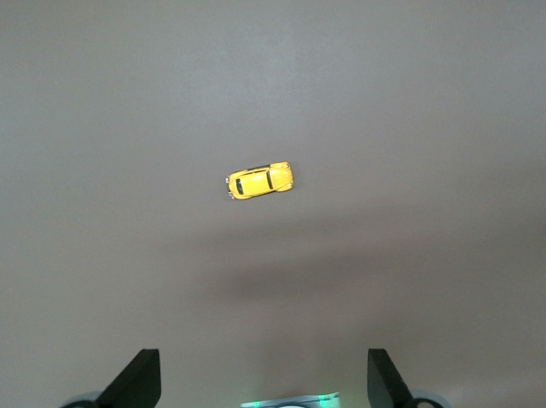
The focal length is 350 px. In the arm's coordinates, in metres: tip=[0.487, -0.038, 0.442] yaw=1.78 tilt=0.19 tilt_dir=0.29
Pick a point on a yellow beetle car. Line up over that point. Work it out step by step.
Yellow beetle car: pixel (261, 180)
Where the gripper would land: (276, 189)
Offset right in the picture ≈ -0.023 m
Offset up in the picture ≈ 0.015 m
Picture right, in the arm's axes = (cos(yaw), sin(yaw)) = (cos(1.78), sin(1.78)) = (-0.208, 0.978)
Picture up, in the arm's axes = (-sin(yaw), cos(yaw)) = (-0.978, -0.208)
Move = offset right × picture right + offset up × picture up = -0.023 × (-0.208, 0.978) + 0.015 × (-0.978, -0.208) = (-0.010, -0.026) m
New position = tip + move = (0.487, -0.038) + (-0.010, -0.026) = (0.477, -0.064) m
Distance to move = √((-0.010)² + (-0.026)²) = 0.028 m
Lined up to begin with (within 0.02 m)? 0.028 ≥ 0.02, so no
